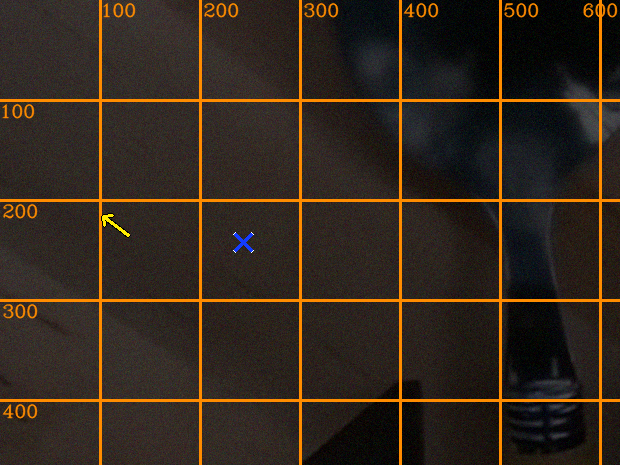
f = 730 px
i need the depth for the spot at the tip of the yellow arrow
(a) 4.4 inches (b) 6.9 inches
(a)
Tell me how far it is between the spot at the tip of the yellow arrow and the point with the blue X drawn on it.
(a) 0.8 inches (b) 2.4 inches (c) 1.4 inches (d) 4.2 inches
(a)
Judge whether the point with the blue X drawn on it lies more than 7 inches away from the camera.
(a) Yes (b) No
(b)
